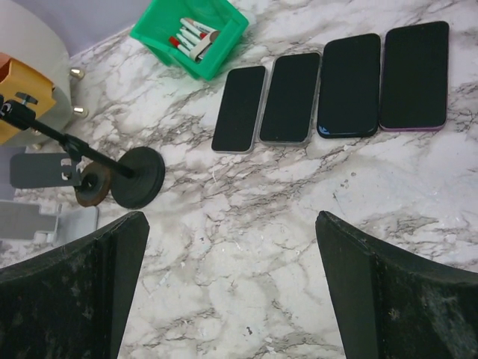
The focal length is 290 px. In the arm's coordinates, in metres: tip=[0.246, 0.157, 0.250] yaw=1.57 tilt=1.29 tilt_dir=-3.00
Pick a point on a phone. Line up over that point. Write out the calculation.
Phone: at (415, 61)
Where the gripper would land: (323, 265)
Gap right in the picture ~ 0.144 m
Gap up in the picture ~ 0.234 m
Picture right, in the arm's axes = (cos(yaw), sin(yaw)) = (cos(1.57), sin(1.57)) = (0.001, 1.000)
Picture up, in the arm's axes = (-sin(yaw), cos(yaw)) = (-1.000, 0.001)
Move = gap right * picture right + gap up * picture up = 0.144 * (0.001, 1.000) + 0.234 * (-1.000, 0.001) = (-0.234, 0.144) m
Target = tip + move = (0.246, 0.157) + (-0.234, 0.144) = (0.012, 0.301) m
Length of the move = sqrt((-0.234)**2 + 0.144**2) = 0.275 m
Lined up before the move (within 0.02 m)? 0.275 >= 0.02, so no
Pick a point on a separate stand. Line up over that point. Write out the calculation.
Separate stand: at (137, 177)
Where the gripper would land: (323, 265)
Gap right in the picture ~ -0.285 m
Gap up in the picture ~ 0.155 m
Picture right, in the arm's axes = (cos(yaw), sin(yaw)) = (cos(1.57), sin(1.57)) = (0.001, 1.000)
Picture up, in the arm's axes = (-sin(yaw), cos(yaw)) = (-1.000, 0.001)
Move = gap right * picture right + gap up * picture up = -0.285 * (0.001, 1.000) + 0.155 * (-1.000, 0.001) = (-0.155, -0.285) m
Target = tip + move = (0.246, 0.157) + (-0.155, -0.285) = (0.091, -0.128) m
Length of the move = sqrt((-0.155)**2 + (-0.285)**2) = 0.324 m
Lined up before the move (within 0.02 m)? 0.324 >= 0.02, so no
